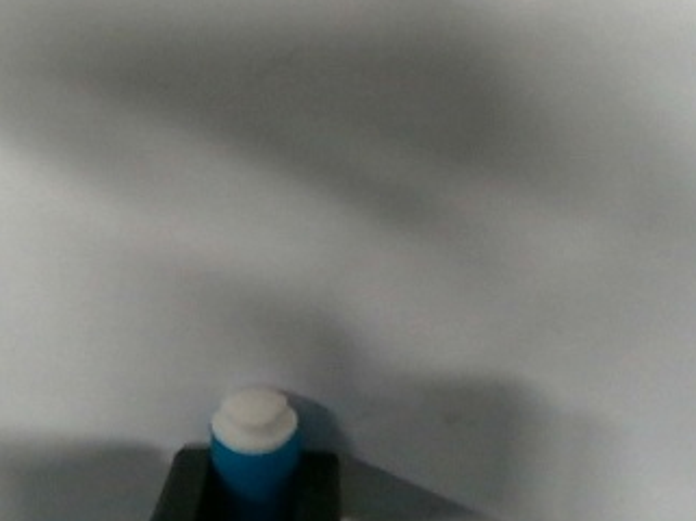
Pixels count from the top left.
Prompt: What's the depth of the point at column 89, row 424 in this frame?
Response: It's about 160 millimetres away.

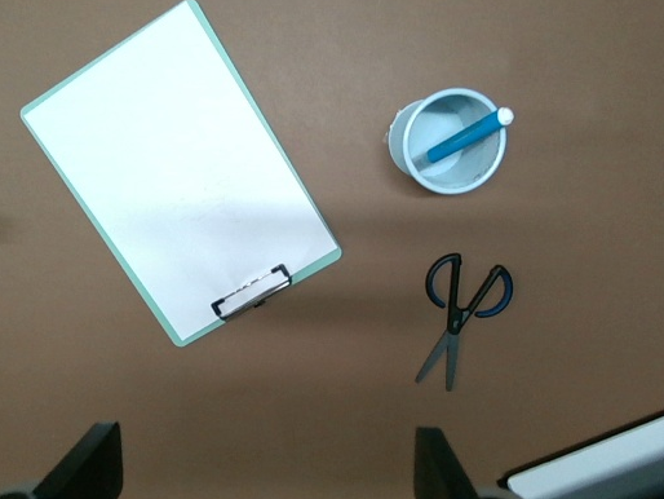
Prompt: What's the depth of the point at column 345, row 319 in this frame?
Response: It's about 572 millimetres away.

